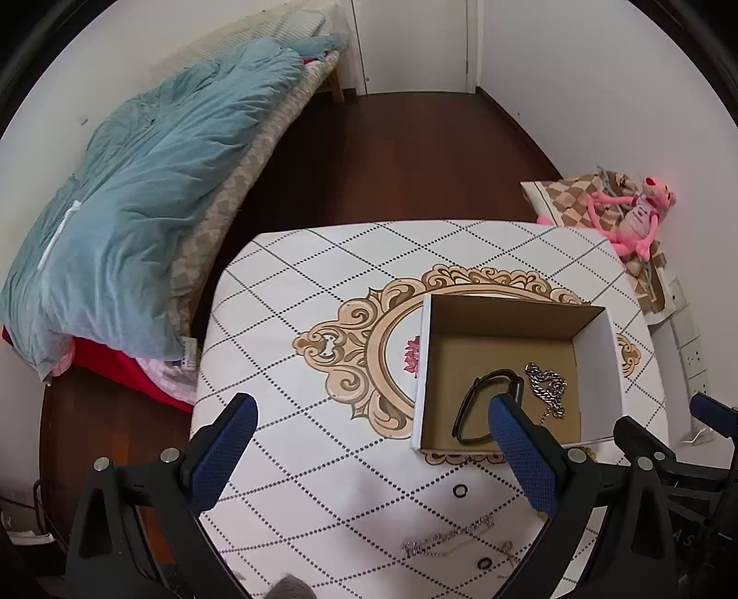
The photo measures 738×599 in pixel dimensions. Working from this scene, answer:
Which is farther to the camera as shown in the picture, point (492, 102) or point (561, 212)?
point (492, 102)

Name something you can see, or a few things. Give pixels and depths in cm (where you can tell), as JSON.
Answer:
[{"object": "pink plush toy", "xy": [641, 216]}, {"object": "sparkly silver chain", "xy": [447, 537]}, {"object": "blue quilt", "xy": [138, 194]}, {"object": "table", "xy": [295, 322], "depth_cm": 29.9}, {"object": "black wristband", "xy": [479, 409], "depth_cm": 23.3}, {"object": "open cardboard box", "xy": [595, 368], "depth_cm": 20.0}]

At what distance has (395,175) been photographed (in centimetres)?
110.6

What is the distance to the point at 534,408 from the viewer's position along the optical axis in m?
0.223

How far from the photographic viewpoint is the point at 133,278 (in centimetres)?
25.9

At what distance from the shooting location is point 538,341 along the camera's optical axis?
0.253 meters

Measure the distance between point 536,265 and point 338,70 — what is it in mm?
2120

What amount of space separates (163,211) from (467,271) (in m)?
0.426

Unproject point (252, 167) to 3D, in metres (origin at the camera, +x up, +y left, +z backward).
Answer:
(0.332, 0.270, -0.545)

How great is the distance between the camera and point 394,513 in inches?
7.83

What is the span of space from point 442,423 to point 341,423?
9.1cm

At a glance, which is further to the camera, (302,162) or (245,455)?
(302,162)

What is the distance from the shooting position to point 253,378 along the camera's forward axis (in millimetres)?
272

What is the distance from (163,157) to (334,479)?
54.3 centimetres

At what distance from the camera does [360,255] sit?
0.333 m

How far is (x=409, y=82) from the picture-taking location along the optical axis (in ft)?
5.267

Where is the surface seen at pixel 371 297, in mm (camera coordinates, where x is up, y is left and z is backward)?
(16, 0, -304)

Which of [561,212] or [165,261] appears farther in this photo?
[561,212]
